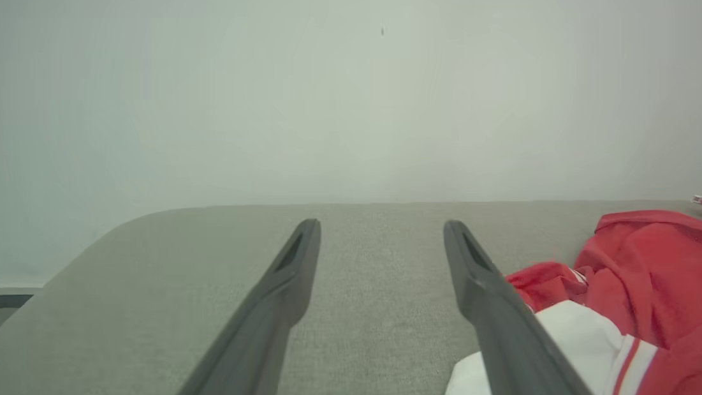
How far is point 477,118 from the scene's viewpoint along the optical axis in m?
0.606

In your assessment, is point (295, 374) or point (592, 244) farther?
point (592, 244)

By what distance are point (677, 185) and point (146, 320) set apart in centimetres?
107.0

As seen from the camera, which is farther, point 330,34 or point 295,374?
point 330,34

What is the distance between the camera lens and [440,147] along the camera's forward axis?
62.4 centimetres

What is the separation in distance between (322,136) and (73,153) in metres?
0.460

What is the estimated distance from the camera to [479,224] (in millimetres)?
405

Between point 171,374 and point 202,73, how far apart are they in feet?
1.606

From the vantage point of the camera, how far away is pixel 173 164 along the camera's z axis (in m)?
0.607

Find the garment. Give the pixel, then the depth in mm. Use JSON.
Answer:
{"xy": [663, 296], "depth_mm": 223}

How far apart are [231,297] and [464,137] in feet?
1.707

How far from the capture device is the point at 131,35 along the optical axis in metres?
0.523

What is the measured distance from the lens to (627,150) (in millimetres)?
646

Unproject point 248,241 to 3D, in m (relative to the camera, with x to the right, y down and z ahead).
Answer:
(-0.124, 0.053, 0.377)

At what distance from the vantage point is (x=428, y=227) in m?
0.393

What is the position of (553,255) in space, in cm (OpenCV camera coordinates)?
(23.1, 6.6, 33.5)

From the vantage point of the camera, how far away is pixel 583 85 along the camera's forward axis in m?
0.592

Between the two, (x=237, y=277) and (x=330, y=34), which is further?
(x=330, y=34)
